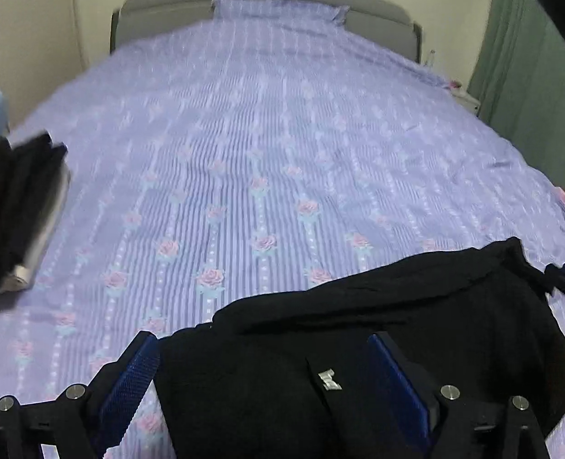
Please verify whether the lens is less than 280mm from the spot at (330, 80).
No
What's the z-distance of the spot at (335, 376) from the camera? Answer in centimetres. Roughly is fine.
19cm
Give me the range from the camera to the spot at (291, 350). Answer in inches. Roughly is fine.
8in
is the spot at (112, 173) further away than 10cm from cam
Yes
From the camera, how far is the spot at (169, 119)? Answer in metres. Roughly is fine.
0.47m
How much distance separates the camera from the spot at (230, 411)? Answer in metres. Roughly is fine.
0.16m
